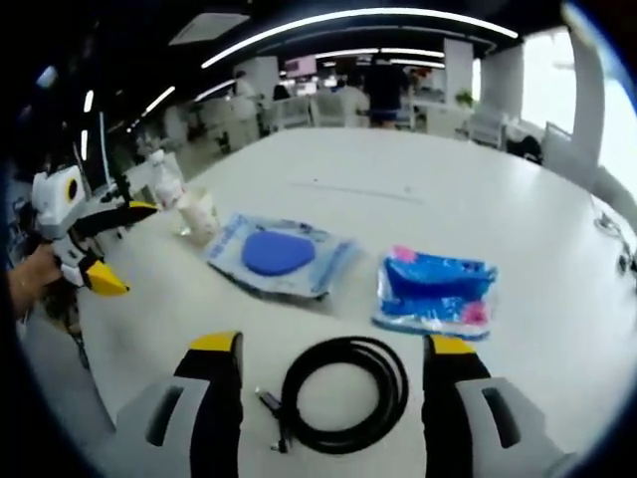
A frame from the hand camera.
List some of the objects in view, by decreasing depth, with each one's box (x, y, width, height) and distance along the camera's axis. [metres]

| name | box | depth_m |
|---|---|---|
| green potted plant | [455, 90, 20, 19] | 2.126 |
| clear plastic bottle | [149, 149, 36, 60] | 0.291 |
| paper cup | [176, 188, 43, 54] | 0.280 |
| blue plastic package | [205, 213, 152, 86] | 0.235 |
| blue plastic package | [372, 246, 126, 95] | 0.201 |
| coiled black cable | [273, 337, 136, 117] | 0.170 |

